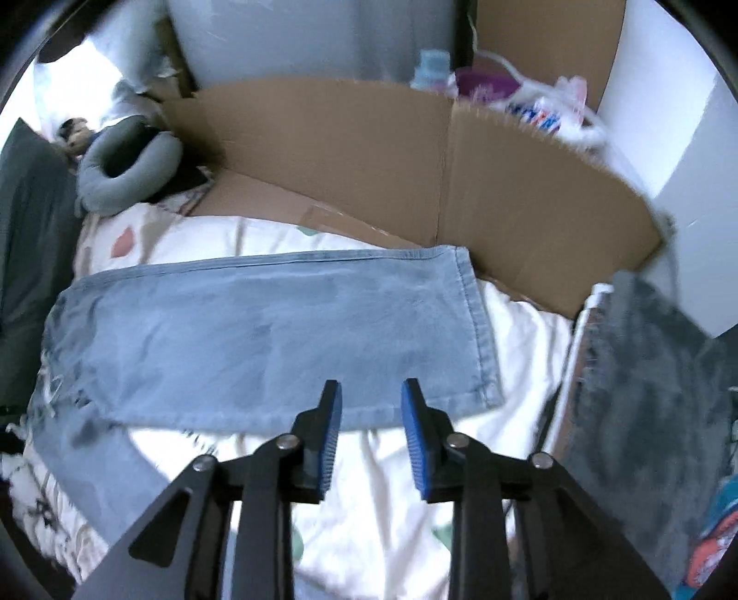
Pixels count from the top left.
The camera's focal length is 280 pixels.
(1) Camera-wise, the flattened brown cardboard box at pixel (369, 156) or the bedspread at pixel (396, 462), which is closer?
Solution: the bedspread
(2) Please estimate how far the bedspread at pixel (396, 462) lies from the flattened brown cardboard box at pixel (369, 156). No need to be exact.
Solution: approximately 36 centimetres
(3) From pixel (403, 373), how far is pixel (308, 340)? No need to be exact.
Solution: approximately 12 centimetres
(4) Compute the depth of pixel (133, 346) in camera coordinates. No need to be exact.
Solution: approximately 34 centimetres
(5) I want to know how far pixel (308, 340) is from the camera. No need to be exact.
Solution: approximately 33 centimetres
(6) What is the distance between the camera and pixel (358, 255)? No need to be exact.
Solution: approximately 38 centimetres
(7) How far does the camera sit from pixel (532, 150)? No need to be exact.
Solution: approximately 19 centimetres
